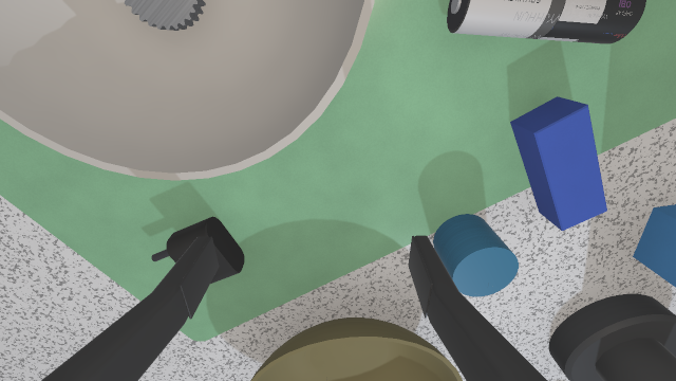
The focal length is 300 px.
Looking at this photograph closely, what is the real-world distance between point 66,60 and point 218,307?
16.1 cm

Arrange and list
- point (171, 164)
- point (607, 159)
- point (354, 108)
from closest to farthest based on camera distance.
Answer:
point (171, 164) < point (354, 108) < point (607, 159)

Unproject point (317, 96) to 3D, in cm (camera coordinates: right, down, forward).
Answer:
(-0.7, -3.3, 10.4)

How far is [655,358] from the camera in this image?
20.0 cm

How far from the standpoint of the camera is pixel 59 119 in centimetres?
10.7

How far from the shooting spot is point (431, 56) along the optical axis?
0.451 feet

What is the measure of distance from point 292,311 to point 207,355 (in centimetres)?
8.2

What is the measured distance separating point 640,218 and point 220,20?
0.27 metres

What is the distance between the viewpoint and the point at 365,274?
0.20m

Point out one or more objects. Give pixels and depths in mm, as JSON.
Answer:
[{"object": "block", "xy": [561, 161], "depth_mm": 143}, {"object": "bowl", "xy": [357, 355], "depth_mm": 232}, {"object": "battery", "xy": [546, 19], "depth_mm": 114}, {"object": "charger", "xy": [223, 246], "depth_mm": 166}, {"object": "cylinder", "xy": [474, 255], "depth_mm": 153}]

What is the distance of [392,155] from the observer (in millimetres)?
159

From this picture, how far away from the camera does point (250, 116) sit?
0.12 meters

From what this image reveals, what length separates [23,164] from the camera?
151mm

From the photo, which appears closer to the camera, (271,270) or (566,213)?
(566,213)

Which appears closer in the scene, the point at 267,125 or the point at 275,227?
the point at 267,125

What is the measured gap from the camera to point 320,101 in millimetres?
100

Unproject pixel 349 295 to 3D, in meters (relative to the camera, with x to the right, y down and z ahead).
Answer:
(0.008, 0.074, 0.209)

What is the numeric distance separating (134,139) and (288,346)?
136 mm
